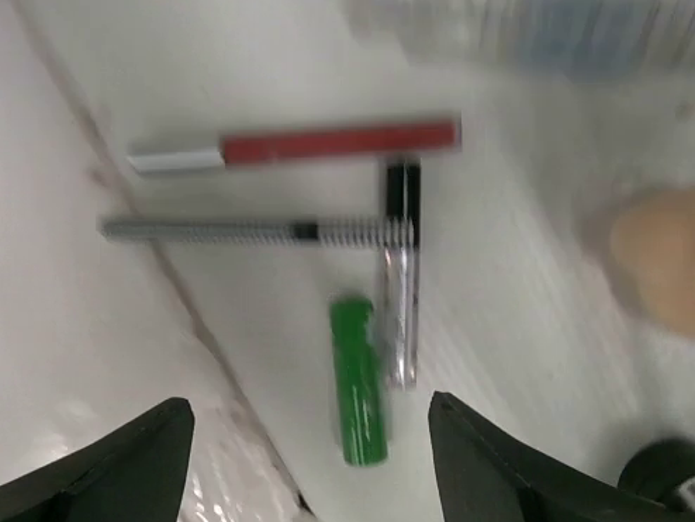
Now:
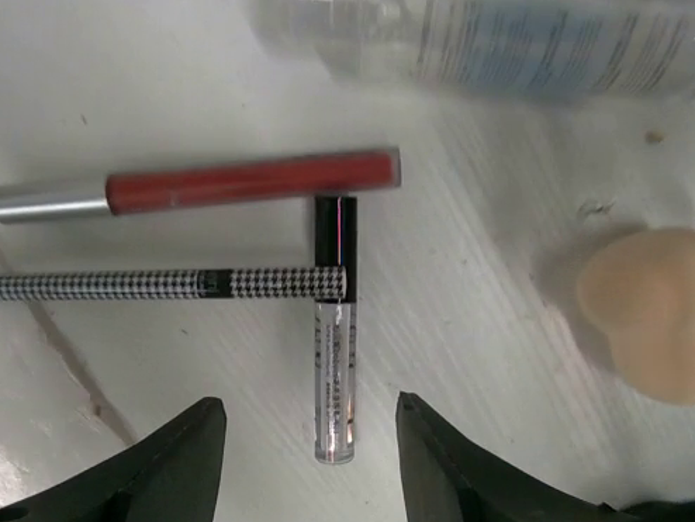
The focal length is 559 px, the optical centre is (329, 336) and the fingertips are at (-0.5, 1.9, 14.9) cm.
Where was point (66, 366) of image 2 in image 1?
[177, 295]
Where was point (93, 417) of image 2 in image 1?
[194, 338]
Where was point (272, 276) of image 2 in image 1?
[351, 223]
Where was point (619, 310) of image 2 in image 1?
[649, 259]
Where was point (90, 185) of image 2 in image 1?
[208, 145]
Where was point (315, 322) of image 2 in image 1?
[385, 266]
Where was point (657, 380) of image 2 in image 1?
[679, 317]
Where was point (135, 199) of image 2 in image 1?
[244, 157]
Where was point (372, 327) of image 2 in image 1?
[432, 271]
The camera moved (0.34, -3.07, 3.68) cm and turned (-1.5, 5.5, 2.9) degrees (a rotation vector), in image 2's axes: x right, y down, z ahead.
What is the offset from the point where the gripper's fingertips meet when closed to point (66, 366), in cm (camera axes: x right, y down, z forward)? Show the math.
Match in image 1: (177, 295)
Lens distortion: small
Without the rotation = (177, 295) rotated by (1.5, -5.5, -2.9) degrees = (115, 288)
Parallax in y = 288 - 366 = -78 px
Pixels from centre = 288 - 336 = -48 px
Depth = (focal length × move down - pixels from centre × move ahead) / parallax = (559 × (-3.07) - (-48) × 3.68) / (-78) = (-1716.13 - (-176.64)) / (-78) = -1539.49 / (-78) = 19.7 cm
Right of the camera = (x - centre x) × depth / focal length = (66 - 329) × 19.7 / 559 = -9.3 cm
Down from the camera = (y - centre y) × depth / focal length = (366 - 336) × 19.7 / 559 = 1.1 cm
Offset = (right, down, depth) - fingertips = (-9.3, 1.1, 19.7) - (-0.5, 1.9, 14.9) = (-8.8, -0.8, 4.8) cm
Between the fingers? no
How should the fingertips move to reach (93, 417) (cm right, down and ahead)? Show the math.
Match in image 1: (194, 338)
Lens distortion: small
Without the rotation = (194, 338) rotated by (1.5, -5.5, -2.9) degrees = (136, 332)
Parallax in y = 332 - 417 = -85 px
Pixels from centre = 332 - 336 = -4 px
Depth = (focal length × move down - pixels from centre × move ahead) / parallax = (559 × (-3.07) - (-4) × 3.68) / (-85) = (-1716.13 - (-14.72)) / (-85) = -1701.41 / (-85) = 20.0 cm
Right of the camera = (x - centre x) × depth / focal length = (93 - 329) × 20.0 / 559 = -8.4 cm
Down from the camera = (y - centre y) × depth / focal length = (417 - 336) × 20.0 / 559 = 2.9 cm
Offset = (right, down, depth) - fingertips = (-8.4, 2.9, 20.0) - (-0.5, 1.9, 14.9) = (-7.9, 1.0, 5.1) cm
Between the fingers? no
